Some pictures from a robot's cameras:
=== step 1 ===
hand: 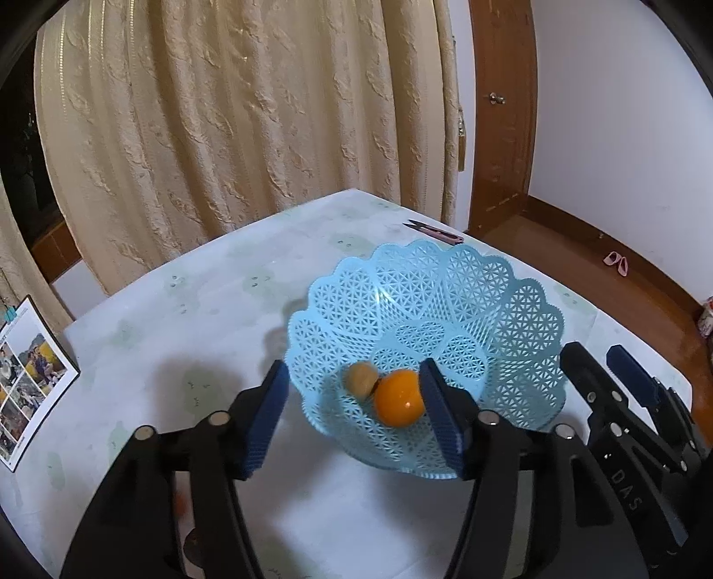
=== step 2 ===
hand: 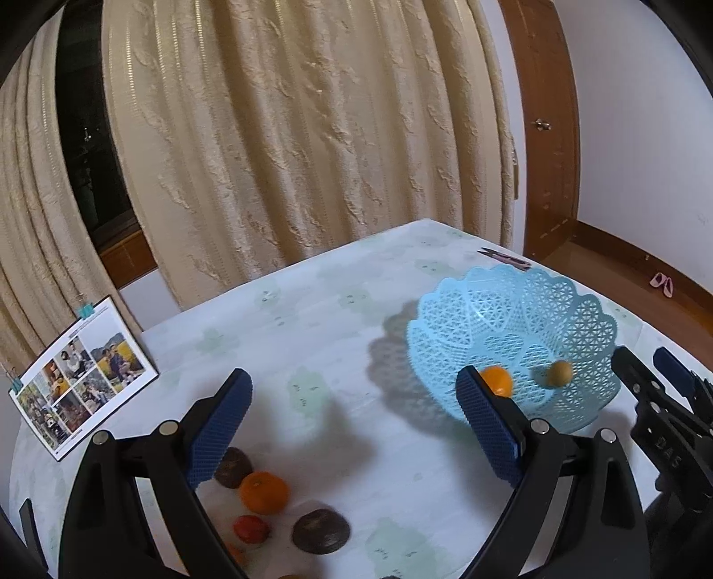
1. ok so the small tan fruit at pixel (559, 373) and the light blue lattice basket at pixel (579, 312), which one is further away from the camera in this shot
The light blue lattice basket.
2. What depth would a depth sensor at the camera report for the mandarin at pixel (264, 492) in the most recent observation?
6.2 inches.
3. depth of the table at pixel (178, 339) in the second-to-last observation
10.7 inches.
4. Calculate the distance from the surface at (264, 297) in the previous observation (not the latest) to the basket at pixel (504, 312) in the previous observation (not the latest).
10.2 inches.
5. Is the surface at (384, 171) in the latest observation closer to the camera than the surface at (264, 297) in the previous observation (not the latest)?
No.
